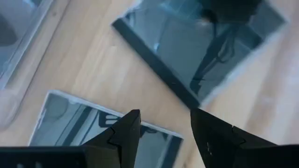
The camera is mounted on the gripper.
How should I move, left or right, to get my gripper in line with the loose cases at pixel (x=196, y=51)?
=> Right
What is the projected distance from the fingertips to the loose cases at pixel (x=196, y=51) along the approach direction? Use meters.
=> Approx. 0.069 meters
